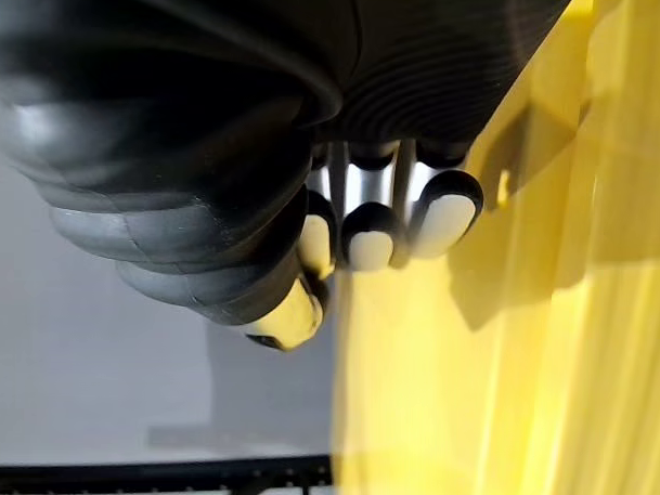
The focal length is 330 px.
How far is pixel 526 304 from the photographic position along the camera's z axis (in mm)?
128

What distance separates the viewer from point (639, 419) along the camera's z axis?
11.5 cm

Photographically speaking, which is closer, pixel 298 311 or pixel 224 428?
pixel 298 311

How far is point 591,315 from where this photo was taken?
0.12 m

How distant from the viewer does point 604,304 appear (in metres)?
0.12

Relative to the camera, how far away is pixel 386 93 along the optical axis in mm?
73

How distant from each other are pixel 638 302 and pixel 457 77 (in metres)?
0.10

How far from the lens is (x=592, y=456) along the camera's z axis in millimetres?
120

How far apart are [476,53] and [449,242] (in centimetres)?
6.2

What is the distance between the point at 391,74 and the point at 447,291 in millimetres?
116

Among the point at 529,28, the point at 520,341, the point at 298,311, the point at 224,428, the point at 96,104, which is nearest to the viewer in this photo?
the point at 96,104

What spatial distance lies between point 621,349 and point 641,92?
0.08 m

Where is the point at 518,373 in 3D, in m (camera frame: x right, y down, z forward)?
(0.076, 0.051, 0.133)

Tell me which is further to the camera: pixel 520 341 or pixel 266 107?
pixel 520 341

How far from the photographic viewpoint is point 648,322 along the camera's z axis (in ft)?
0.36

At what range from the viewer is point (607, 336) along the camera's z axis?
4.56 inches

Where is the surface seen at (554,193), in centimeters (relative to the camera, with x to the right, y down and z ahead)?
(7.9, -1.9, 11.9)

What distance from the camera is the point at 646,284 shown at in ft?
0.36

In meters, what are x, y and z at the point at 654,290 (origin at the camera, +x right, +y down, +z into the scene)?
(0.106, 0.014, 0.109)

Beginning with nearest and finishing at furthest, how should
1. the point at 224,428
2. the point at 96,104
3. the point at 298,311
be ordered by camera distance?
the point at 96,104 < the point at 298,311 < the point at 224,428

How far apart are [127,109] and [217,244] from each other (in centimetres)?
2.3

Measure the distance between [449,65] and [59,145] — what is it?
6.8 centimetres
